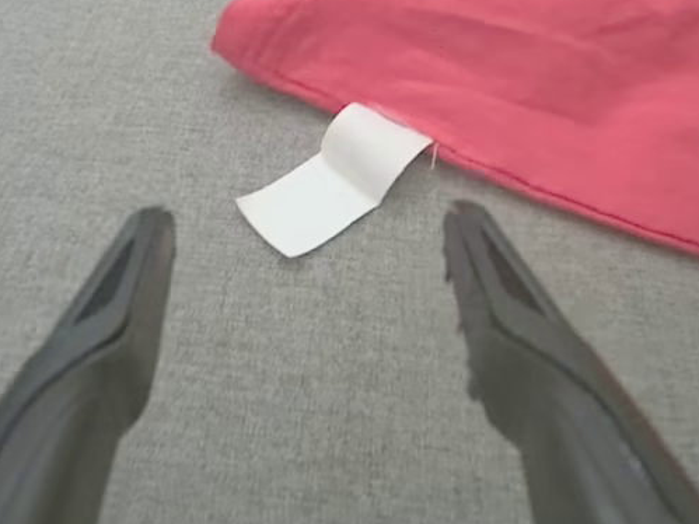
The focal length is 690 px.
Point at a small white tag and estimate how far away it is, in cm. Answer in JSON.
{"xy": [327, 194], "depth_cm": 19.7}
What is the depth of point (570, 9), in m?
0.227
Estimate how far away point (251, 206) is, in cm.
19.2
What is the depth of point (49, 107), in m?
0.219
